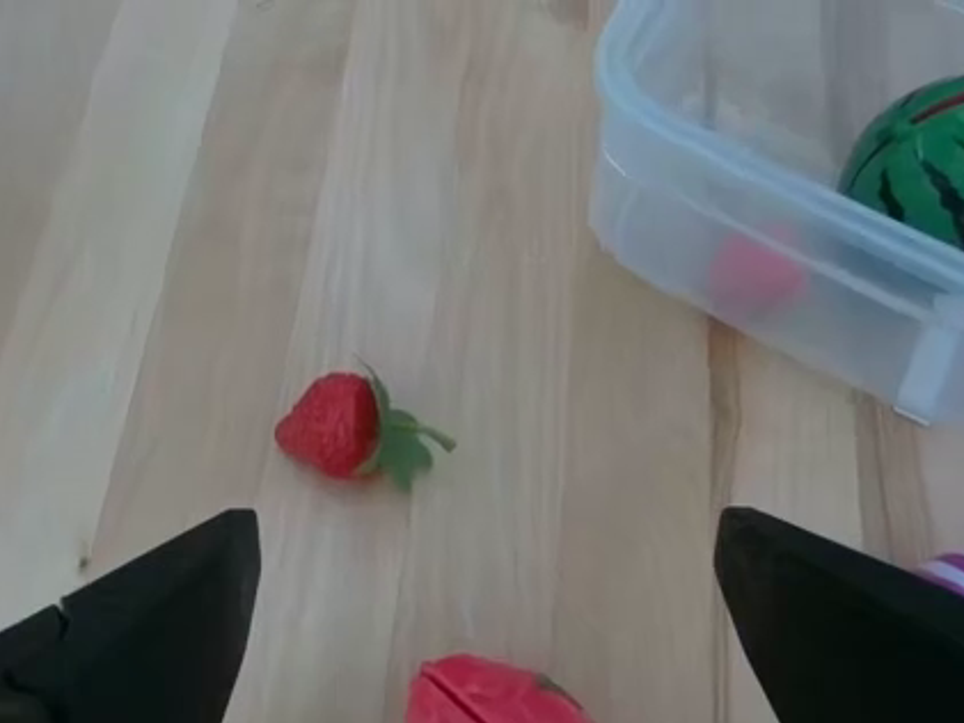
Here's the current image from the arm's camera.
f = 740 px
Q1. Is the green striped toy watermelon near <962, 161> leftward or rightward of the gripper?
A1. right

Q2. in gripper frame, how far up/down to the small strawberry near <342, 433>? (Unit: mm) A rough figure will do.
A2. down by 22 millimetres

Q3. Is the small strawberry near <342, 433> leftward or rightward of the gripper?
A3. left

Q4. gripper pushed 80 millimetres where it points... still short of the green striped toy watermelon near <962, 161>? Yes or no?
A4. yes

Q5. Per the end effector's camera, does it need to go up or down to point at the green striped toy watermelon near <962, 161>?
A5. up

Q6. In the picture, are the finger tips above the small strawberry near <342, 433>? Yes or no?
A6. no

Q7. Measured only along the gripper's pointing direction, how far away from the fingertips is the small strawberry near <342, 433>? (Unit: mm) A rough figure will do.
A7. 105 millimetres

